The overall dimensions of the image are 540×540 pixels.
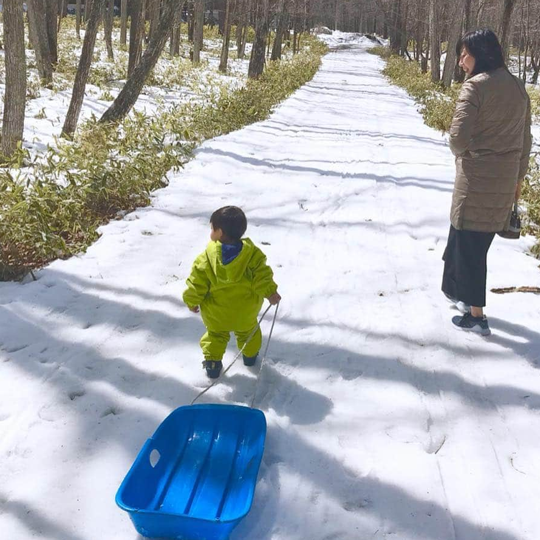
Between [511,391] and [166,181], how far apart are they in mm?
4731

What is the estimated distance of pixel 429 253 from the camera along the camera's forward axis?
4917 mm

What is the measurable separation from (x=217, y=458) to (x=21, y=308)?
6.74 feet

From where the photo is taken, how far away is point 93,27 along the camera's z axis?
8223 mm

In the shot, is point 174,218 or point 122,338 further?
point 174,218

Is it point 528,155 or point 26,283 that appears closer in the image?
point 528,155

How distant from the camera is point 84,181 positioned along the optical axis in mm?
5550

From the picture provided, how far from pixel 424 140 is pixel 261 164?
375 centimetres

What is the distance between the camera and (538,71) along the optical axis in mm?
23546

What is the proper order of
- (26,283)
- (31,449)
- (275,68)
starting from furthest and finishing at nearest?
(275,68) → (26,283) → (31,449)

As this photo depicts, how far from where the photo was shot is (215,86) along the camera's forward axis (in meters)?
16.0

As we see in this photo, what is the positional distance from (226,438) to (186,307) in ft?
5.02

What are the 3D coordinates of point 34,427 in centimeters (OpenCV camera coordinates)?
(-117, 78, 273)

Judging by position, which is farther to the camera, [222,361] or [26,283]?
[26,283]

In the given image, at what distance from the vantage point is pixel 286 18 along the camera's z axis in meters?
27.6

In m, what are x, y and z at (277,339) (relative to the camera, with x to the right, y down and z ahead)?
(0.05, 0.46, 3.57)

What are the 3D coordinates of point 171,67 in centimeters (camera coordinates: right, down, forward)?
(-343, -706, 1862)

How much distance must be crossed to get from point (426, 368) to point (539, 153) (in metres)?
5.69

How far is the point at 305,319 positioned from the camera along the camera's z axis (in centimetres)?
382

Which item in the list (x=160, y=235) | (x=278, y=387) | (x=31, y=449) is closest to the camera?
(x=31, y=449)

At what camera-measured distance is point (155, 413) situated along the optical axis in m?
2.85

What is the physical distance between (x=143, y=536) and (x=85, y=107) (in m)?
10.6

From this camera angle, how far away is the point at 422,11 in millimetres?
27263
